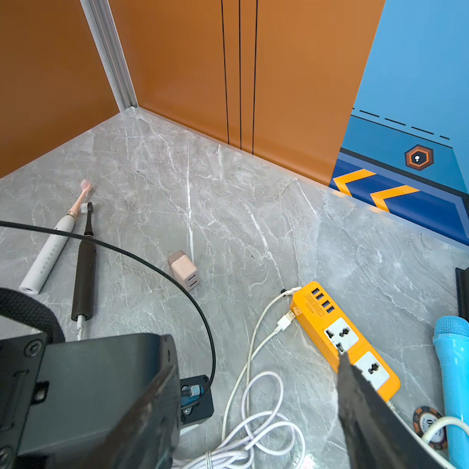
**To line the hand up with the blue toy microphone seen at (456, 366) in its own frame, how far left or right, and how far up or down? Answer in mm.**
right: 244, down: 201

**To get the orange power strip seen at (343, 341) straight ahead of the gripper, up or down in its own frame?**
down

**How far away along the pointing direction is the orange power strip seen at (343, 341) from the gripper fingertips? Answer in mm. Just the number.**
185

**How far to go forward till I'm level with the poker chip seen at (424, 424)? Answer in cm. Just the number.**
12.4

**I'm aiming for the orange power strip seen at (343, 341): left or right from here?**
right

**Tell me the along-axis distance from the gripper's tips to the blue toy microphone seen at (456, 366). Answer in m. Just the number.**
0.160

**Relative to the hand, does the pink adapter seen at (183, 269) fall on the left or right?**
left

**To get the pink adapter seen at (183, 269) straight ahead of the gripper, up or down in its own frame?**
down

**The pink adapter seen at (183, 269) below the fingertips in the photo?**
no

